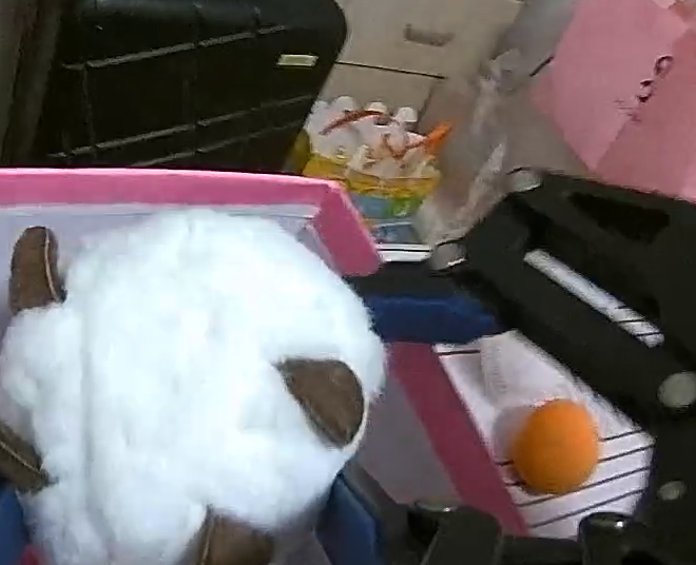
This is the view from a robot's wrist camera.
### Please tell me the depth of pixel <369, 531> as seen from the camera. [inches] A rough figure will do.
5 in.

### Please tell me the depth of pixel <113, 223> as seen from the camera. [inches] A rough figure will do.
8 in.

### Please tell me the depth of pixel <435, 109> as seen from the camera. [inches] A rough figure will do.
53 in.

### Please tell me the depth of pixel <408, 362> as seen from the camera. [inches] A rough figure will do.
8 in.

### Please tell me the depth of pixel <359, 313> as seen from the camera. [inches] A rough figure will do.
6 in.

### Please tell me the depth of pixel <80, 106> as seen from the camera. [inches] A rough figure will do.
31 in.

